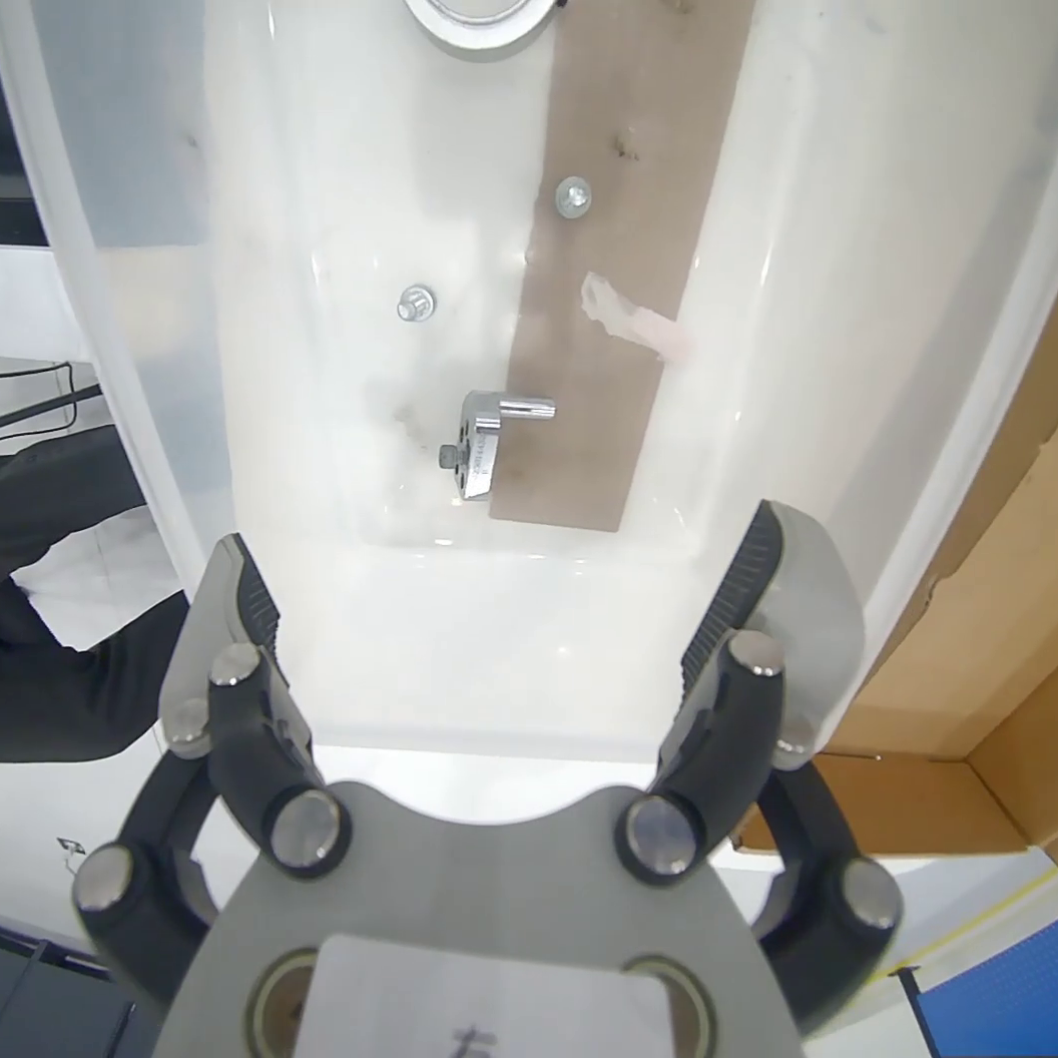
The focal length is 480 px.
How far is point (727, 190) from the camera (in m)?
0.159
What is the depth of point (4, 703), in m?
0.671
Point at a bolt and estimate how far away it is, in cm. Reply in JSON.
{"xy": [575, 192], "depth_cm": 16.0}
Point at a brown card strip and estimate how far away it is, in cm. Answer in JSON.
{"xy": [642, 75], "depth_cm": 14.3}
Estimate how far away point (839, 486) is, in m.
0.216
